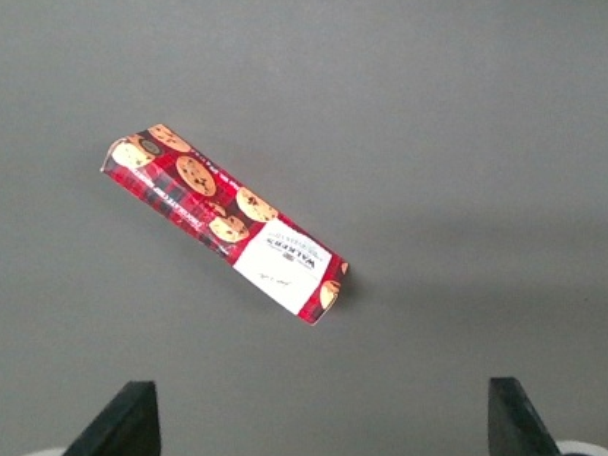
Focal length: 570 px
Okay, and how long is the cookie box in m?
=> roughly 0.240 m
